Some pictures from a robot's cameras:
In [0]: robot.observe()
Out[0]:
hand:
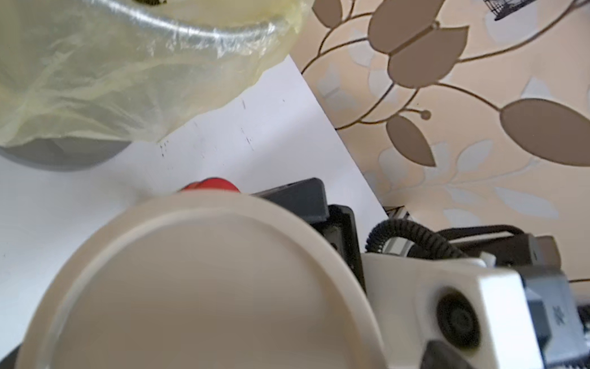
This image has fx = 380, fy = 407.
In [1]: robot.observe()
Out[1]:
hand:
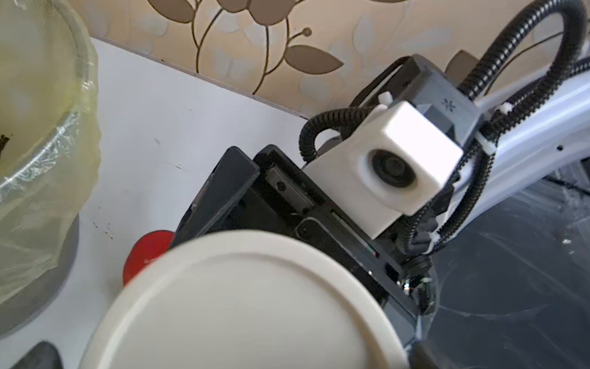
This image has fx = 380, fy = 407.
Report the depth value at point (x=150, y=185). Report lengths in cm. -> 53.6
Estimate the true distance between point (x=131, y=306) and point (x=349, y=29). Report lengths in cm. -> 65.8
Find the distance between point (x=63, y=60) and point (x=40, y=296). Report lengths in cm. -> 24.8
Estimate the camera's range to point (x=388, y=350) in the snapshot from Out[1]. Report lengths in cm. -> 8.7
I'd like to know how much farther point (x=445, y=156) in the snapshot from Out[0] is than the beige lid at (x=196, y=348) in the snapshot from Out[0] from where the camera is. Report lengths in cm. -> 62.6
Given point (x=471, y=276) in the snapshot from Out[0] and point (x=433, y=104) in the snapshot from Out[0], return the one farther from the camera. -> point (x=433, y=104) in the snapshot from Out[0]
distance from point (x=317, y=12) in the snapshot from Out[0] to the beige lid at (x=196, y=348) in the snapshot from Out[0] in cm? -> 70.5
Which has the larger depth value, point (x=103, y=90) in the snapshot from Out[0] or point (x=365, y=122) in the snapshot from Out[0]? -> point (x=365, y=122) in the snapshot from Out[0]
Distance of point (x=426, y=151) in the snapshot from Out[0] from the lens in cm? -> 72.1
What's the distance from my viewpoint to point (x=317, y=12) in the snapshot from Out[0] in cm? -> 69.9
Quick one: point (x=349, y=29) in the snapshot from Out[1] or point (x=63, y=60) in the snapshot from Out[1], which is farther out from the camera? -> point (x=349, y=29) in the snapshot from Out[1]
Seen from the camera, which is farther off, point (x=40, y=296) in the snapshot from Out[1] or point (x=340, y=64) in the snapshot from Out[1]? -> point (x=340, y=64) in the snapshot from Out[1]
